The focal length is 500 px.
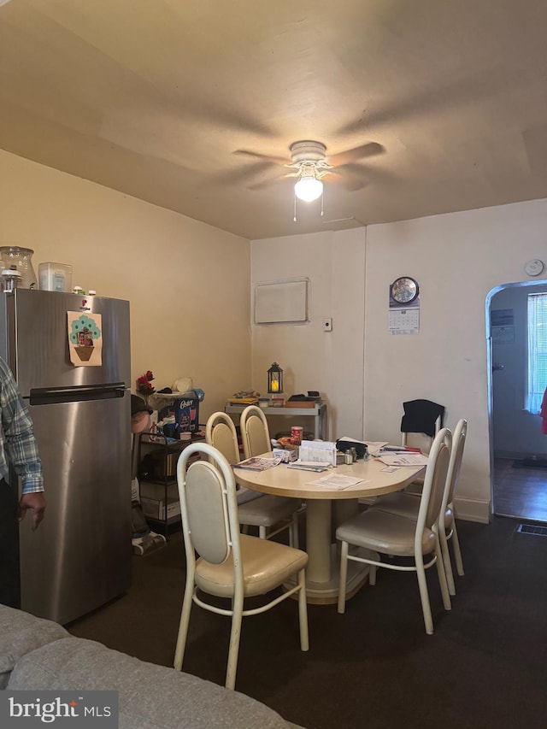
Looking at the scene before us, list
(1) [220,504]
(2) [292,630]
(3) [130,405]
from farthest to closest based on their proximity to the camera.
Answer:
(3) [130,405] > (2) [292,630] > (1) [220,504]

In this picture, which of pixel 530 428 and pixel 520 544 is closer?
pixel 520 544

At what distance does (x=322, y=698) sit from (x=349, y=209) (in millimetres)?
3256

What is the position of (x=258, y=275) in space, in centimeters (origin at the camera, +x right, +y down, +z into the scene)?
(-15, -89, 499)

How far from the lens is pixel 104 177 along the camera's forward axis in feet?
10.5

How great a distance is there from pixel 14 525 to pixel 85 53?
1938 millimetres

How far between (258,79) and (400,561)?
281 cm

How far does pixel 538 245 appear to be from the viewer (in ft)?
12.2

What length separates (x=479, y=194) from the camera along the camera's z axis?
11.7 feet

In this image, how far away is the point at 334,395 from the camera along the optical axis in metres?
4.62

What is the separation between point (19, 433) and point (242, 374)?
3.06 metres

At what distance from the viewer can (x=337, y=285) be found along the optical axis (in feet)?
15.0

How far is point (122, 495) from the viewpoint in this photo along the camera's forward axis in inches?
107

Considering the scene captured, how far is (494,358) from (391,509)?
4.13 meters

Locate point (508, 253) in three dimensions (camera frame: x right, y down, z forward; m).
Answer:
(1.79, -0.85, 3.81)

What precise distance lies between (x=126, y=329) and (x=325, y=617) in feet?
5.98

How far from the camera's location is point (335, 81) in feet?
6.85

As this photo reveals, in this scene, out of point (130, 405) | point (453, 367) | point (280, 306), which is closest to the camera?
point (130, 405)

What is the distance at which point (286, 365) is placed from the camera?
489 cm

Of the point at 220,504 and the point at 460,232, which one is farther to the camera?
the point at 460,232

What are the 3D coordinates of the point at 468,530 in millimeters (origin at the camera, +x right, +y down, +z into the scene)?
(1463, 1242, 3750)

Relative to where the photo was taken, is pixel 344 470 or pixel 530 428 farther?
pixel 530 428

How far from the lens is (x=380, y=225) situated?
436 cm
